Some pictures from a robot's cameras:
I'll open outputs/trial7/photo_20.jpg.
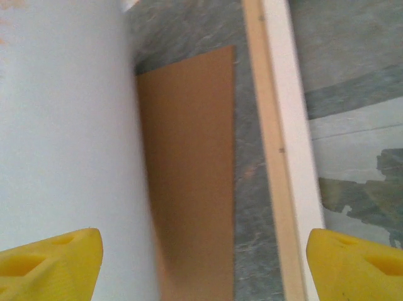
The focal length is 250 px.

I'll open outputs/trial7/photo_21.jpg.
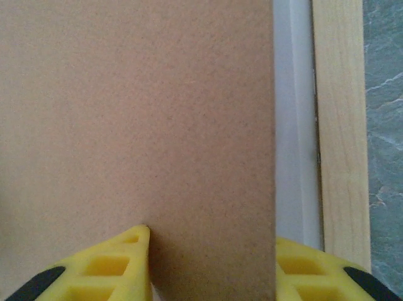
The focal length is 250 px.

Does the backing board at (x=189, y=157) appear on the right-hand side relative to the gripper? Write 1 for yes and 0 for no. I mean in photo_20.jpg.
0
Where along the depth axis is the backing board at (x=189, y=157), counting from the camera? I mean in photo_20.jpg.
Approx. 35.5 cm.
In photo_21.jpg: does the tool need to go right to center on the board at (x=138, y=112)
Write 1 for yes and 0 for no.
0
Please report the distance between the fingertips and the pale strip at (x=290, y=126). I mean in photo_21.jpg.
Approx. 7.3 cm.
